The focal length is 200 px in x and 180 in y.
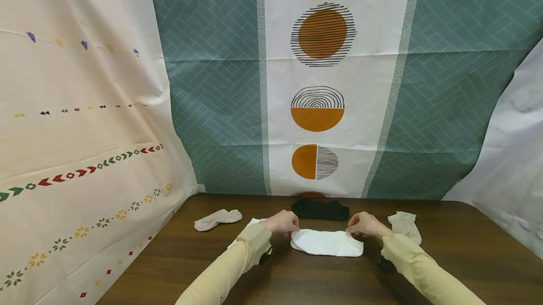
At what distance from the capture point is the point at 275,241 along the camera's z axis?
55.0cm

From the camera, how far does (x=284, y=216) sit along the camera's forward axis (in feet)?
1.608

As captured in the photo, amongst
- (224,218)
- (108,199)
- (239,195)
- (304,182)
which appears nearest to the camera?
(108,199)

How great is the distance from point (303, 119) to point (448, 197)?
583mm

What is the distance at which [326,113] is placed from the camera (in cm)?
57.8

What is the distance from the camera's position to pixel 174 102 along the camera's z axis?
22.68 inches

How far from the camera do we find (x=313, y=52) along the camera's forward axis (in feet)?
1.730

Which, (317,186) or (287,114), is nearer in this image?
(287,114)

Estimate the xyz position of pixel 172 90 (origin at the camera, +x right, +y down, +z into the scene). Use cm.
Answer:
(-28.3, -19.5, 55.8)

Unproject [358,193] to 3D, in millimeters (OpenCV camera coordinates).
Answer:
(301, 162, 717)

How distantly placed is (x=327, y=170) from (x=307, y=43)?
42.3 cm

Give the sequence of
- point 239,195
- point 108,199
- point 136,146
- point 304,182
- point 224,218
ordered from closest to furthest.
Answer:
1. point 108,199
2. point 136,146
3. point 224,218
4. point 304,182
5. point 239,195

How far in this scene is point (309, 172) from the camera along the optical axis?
2.220ft

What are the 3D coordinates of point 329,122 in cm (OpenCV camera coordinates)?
(16.2, -9.9, 58.6)

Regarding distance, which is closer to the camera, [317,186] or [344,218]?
[344,218]

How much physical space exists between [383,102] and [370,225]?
344 millimetres

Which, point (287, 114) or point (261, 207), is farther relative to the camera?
point (261, 207)

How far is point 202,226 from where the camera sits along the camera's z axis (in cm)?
60.0

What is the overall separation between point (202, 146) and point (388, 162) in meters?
0.581

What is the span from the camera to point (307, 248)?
51.6 centimetres

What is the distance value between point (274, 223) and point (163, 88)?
48.8cm

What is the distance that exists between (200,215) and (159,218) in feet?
0.410

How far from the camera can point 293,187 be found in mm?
722
